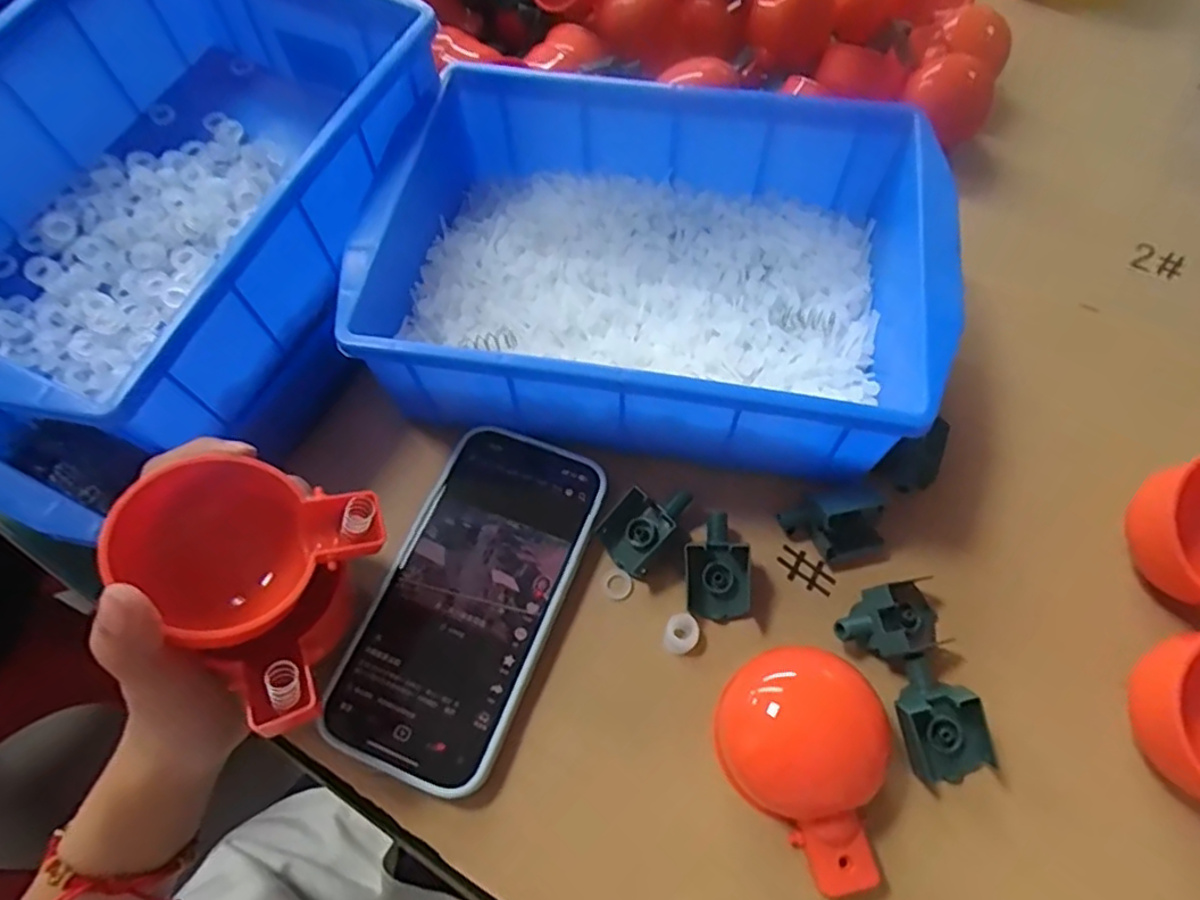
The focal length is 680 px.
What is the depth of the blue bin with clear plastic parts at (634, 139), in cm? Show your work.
Opposite edges: (341, 261), (962, 320)
Actual span across the line of sight ≈ 30.4 cm
Apparent span = √((962 - 341)² + (320 - 261)²) = 624 px
Distance from the camera = focal length × actual span / apparent span = 680 × 30.4 / 624 = 33.1 cm
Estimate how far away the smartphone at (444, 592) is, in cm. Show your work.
Opposite edges: (531, 437), (388, 774)
Actual span across the line of sight ≈ 15.7 cm
Apparent span = √((531 - 388)² + (774 - 437)²) = 366 px
Distance from the camera = focal length × actual span / apparent span = 680 × 15.7 / 366 = 29.2 cm
